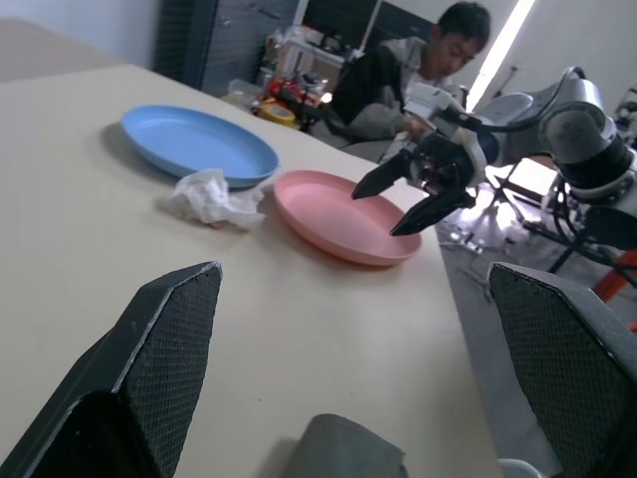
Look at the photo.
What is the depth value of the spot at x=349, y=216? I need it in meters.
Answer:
Approx. 0.514 metres.
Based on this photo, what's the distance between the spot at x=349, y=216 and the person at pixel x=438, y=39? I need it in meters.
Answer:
Approx. 1.078 metres.
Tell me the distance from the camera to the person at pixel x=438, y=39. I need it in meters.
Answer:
Approx. 1.302 metres.
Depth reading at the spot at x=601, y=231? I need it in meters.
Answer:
Approx. 0.399 metres.
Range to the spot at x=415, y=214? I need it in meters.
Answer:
Approx. 0.386 metres.
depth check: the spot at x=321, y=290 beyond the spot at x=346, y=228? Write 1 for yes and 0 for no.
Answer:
0
